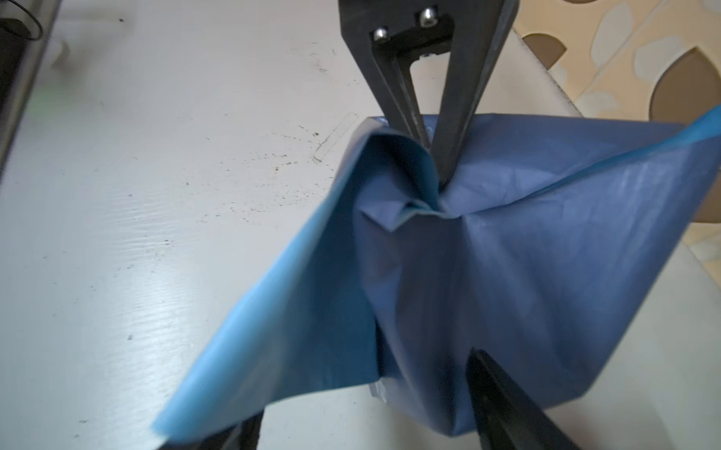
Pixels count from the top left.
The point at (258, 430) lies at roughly 9 cm from the camera.
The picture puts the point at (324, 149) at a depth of 30 cm.
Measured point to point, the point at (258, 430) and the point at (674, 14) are 61 cm apart.
